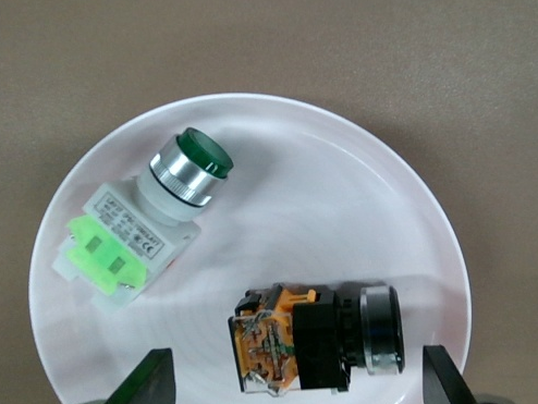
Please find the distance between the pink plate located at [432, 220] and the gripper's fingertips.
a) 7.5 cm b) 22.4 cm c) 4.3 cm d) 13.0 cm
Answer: a) 7.5 cm
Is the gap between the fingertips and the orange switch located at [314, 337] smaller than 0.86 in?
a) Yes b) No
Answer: a) Yes
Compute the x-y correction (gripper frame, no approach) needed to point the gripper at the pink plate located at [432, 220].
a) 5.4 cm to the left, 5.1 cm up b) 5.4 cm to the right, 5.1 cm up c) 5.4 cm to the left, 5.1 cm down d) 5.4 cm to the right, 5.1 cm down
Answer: b) 5.4 cm to the right, 5.1 cm up
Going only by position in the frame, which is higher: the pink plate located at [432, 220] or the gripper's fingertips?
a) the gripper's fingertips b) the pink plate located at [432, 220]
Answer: b) the pink plate located at [432, 220]
